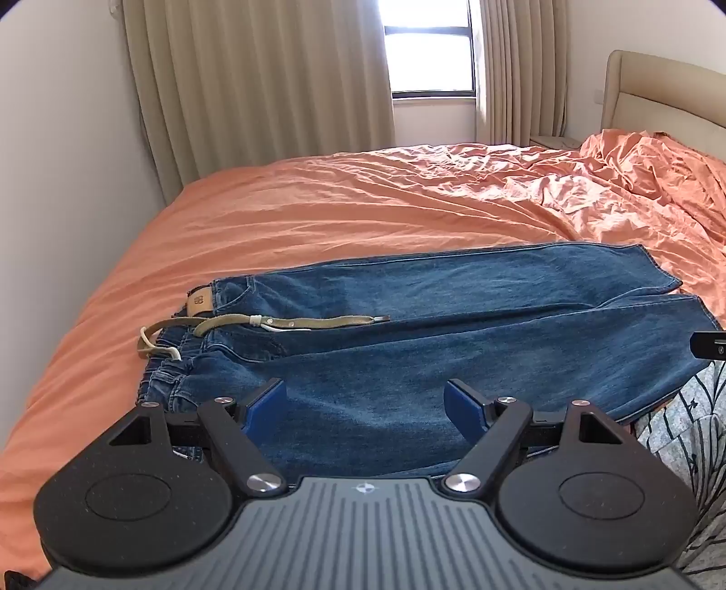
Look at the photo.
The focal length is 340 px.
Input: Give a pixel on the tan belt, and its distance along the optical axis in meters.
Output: (291,321), 0.48m
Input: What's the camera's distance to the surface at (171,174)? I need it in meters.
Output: 1.65m
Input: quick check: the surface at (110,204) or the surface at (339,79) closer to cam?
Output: the surface at (110,204)
